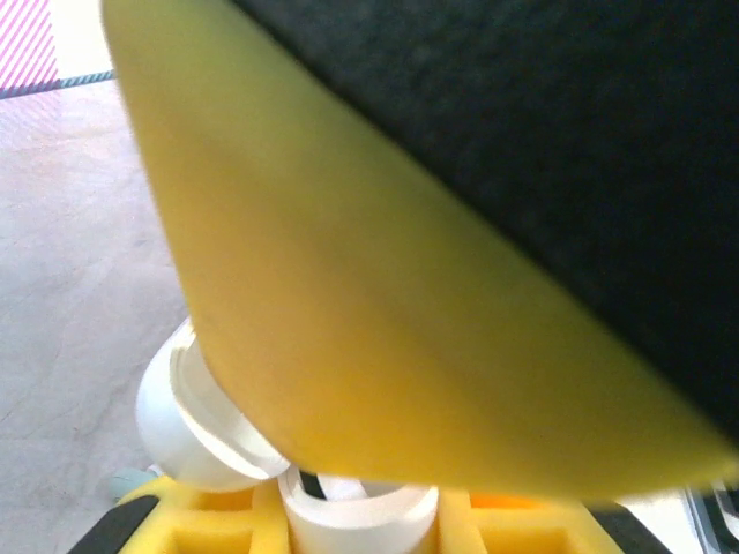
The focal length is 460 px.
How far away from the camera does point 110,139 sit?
18.44 inches

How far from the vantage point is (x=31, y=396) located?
0.238 m

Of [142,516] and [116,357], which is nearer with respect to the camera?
[142,516]

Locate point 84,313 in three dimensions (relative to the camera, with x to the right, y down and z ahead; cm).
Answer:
(-17.9, 2.3, 29.0)

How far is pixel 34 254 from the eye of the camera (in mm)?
315

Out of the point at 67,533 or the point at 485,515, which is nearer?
the point at 485,515

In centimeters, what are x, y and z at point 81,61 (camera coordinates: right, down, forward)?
(-36.3, -28.0, 57.8)

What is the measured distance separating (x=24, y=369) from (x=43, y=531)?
0.306 ft

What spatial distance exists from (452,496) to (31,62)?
0.665 meters

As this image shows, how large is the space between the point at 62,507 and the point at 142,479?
33 millimetres

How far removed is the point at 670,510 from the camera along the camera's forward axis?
307mm

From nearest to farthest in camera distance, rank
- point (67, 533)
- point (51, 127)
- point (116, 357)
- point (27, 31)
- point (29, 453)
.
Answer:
1. point (67, 533)
2. point (29, 453)
3. point (116, 357)
4. point (51, 127)
5. point (27, 31)

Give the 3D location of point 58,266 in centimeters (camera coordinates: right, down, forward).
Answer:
(-21.3, -0.9, 31.4)

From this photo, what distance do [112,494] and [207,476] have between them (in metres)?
0.208

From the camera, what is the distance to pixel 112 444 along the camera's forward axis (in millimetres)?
231

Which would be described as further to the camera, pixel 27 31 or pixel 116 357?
pixel 27 31

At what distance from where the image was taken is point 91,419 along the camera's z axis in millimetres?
238

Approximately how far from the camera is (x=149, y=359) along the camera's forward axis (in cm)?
27.7

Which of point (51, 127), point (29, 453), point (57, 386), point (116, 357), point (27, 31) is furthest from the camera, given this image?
point (27, 31)

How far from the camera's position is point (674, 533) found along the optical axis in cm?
29.3

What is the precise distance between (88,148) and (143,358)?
28.0 cm

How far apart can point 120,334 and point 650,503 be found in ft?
1.212

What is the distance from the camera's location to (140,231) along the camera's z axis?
367 mm
